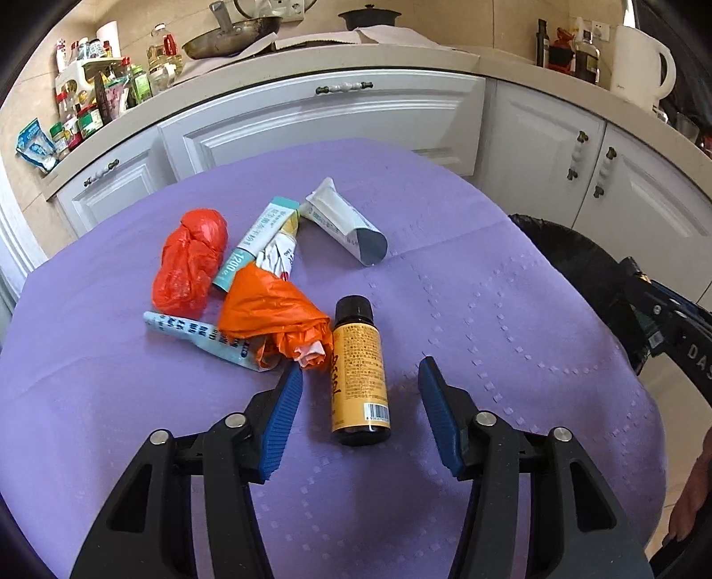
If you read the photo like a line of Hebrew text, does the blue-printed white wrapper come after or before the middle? After
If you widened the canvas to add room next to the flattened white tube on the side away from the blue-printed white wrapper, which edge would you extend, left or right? Right
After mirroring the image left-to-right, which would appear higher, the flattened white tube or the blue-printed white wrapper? The flattened white tube
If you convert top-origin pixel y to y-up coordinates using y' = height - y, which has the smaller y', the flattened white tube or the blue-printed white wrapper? The blue-printed white wrapper
